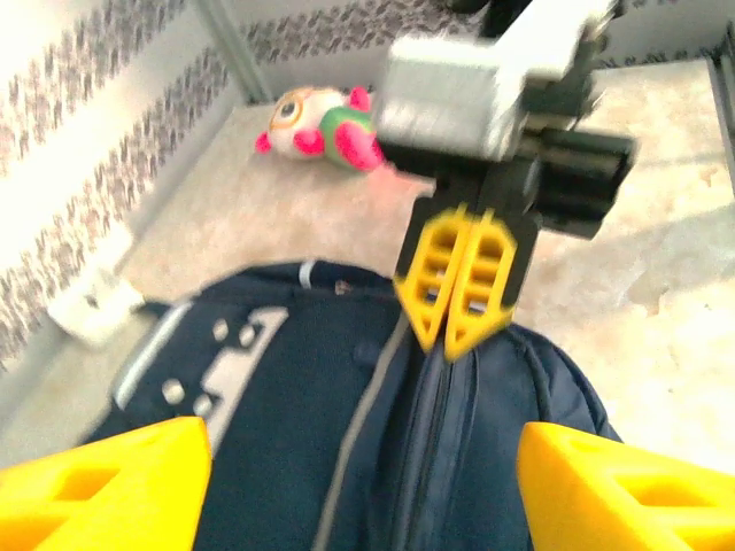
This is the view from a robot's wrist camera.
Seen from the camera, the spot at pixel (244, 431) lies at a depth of 27 cm.
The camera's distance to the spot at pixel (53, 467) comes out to 7 cm.
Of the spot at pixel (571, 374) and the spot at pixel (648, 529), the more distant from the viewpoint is the spot at pixel (571, 374).
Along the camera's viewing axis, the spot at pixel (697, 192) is 43 cm out.
